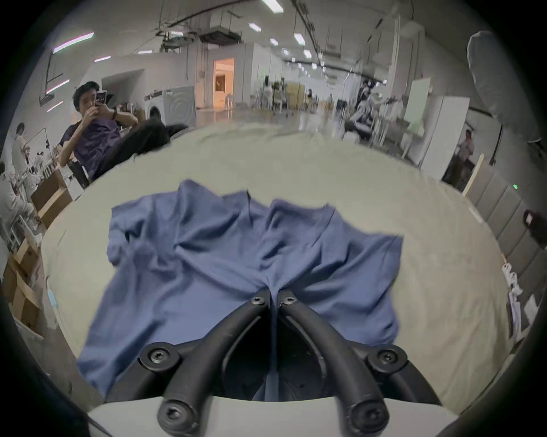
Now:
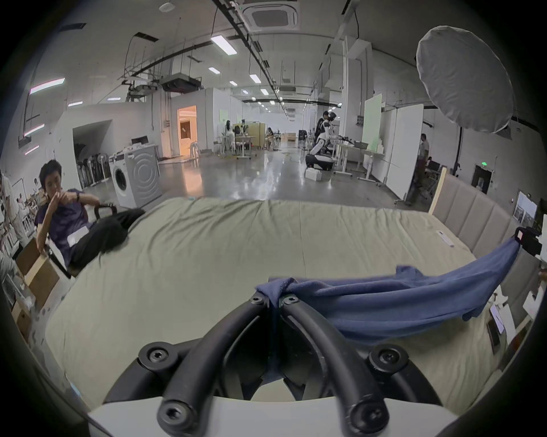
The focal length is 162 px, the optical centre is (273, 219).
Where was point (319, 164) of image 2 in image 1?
[358, 132]
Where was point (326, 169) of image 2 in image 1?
[364, 139]
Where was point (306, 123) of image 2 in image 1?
[346, 93]
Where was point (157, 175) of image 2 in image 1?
[194, 116]
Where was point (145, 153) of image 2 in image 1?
[183, 92]
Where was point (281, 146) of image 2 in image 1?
[318, 111]
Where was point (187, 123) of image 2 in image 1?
[222, 77]
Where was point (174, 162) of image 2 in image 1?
[207, 112]
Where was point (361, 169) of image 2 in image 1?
[397, 149]
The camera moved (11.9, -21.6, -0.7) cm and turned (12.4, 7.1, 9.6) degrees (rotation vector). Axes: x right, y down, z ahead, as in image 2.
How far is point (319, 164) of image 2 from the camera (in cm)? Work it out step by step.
Match in image 1: (358, 132)
Lens distortion: too large to triangulate
Depth ≈ 376.6 cm
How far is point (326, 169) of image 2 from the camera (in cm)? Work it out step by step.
Match in image 1: (364, 139)
Lens distortion: too large to triangulate
Depth ≈ 382.7 cm
